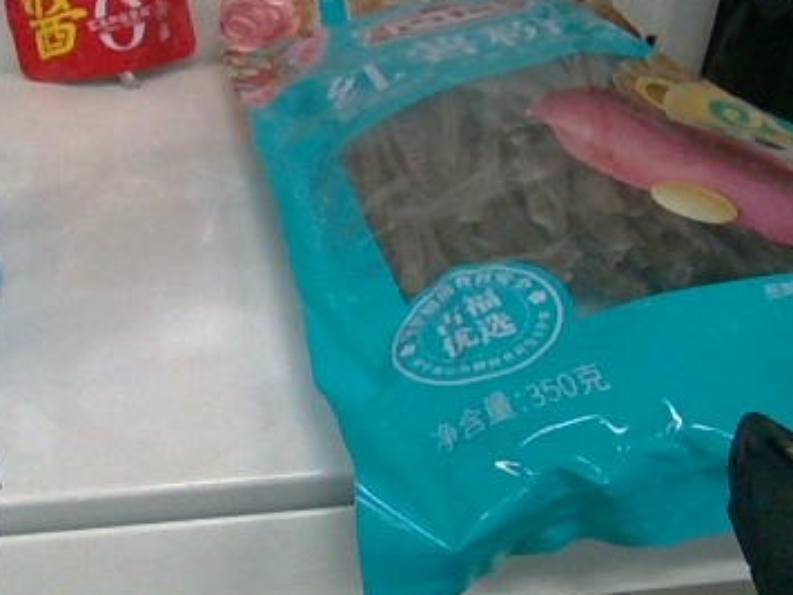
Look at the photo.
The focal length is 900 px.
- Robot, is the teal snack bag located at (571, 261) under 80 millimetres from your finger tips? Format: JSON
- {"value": false}
